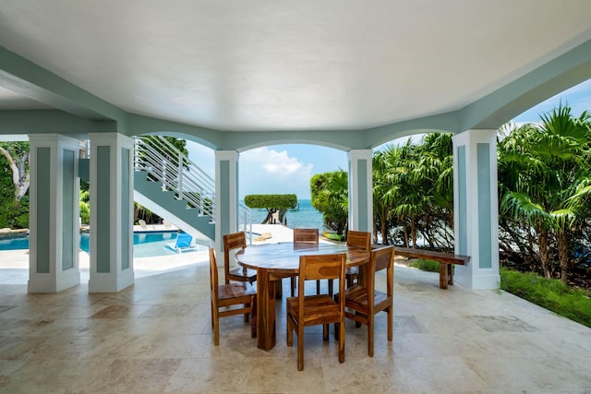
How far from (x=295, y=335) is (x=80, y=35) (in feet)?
10.3

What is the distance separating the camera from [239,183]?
20.0 feet

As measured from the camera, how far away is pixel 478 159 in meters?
4.29

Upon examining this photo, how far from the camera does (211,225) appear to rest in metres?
6.21

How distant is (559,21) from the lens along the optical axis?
7.14 ft

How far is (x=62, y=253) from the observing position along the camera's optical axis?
436 centimetres

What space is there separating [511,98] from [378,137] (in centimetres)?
231

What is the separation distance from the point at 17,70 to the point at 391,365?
13.2ft

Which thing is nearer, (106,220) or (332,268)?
(332,268)

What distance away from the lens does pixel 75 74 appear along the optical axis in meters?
3.03

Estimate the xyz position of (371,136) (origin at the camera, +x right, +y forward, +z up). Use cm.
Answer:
(144, 556, 115)

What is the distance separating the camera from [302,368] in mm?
2203

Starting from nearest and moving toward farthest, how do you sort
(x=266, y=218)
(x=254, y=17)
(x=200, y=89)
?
(x=254, y=17), (x=200, y=89), (x=266, y=218)

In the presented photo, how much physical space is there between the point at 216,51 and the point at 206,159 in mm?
28096

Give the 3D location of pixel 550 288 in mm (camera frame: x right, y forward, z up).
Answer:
(3356, 3859, -1201)

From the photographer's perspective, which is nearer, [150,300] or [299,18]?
[299,18]

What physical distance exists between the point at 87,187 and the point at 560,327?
47.8 feet

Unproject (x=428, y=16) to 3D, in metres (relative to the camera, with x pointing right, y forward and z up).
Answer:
(0.94, 2.09, 1.29)

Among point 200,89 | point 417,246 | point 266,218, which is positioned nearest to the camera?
point 200,89

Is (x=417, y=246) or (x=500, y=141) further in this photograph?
(x=417, y=246)

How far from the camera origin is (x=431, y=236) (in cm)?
636

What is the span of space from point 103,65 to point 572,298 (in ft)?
18.7

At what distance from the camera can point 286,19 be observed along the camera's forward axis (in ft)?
6.97
